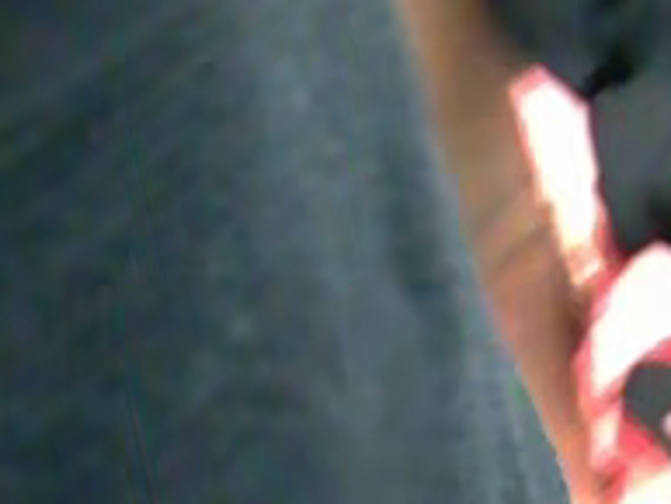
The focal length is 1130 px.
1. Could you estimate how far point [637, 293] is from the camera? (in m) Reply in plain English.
Point [637, 293] lies at roughly 0.502 m from the camera.
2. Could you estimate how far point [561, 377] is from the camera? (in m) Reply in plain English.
Point [561, 377] lies at roughly 0.500 m from the camera.
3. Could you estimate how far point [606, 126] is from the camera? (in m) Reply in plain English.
Point [606, 126] lies at roughly 0.518 m from the camera.
